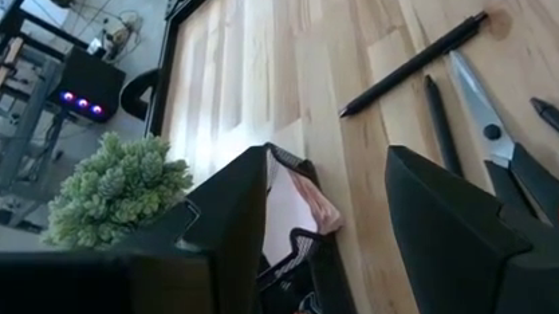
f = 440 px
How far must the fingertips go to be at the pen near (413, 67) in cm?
26.6
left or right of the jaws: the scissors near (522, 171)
right
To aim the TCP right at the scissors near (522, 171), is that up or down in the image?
down
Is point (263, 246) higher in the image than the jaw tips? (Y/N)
N
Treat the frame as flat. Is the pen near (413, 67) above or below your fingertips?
above
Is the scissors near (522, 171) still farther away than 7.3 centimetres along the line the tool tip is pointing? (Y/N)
Y
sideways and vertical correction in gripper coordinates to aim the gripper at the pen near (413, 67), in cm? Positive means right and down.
(8.6, 4.7)
